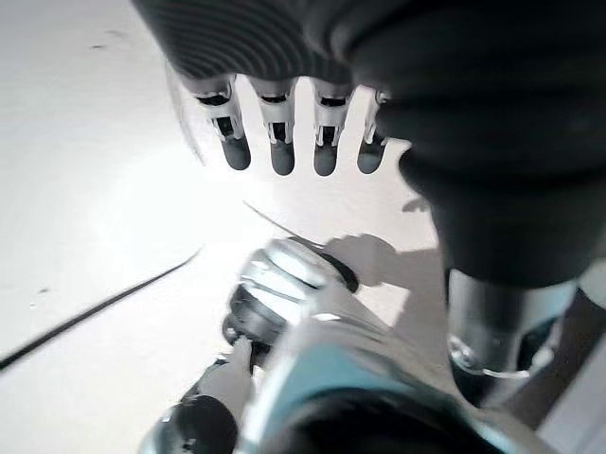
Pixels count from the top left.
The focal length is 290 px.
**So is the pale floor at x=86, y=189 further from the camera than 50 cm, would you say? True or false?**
True

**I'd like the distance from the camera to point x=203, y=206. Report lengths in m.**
Depth: 0.648 m.

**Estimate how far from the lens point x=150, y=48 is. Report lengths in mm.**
628 mm, roughly.

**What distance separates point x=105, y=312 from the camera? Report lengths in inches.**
27.2 in or so.

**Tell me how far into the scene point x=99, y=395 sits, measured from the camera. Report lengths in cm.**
Close to 71.1 cm.

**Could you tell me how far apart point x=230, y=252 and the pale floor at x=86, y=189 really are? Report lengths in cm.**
Best guess: 35.4 cm.

